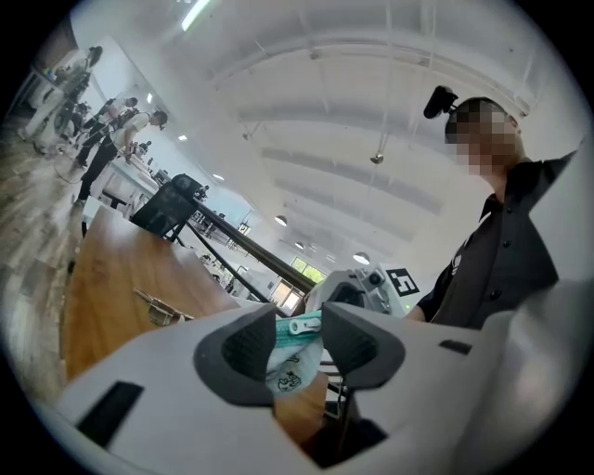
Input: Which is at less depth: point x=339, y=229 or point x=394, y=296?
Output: point x=394, y=296
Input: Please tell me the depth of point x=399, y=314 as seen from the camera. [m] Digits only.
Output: 0.15
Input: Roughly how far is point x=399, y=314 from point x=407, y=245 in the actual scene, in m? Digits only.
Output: 4.81
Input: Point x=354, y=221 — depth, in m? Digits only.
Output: 4.42
